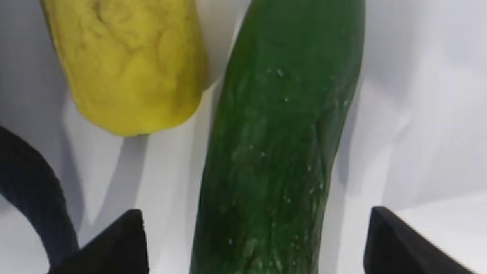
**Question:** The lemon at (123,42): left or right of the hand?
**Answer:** Left

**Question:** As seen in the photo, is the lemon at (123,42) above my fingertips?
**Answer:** Yes

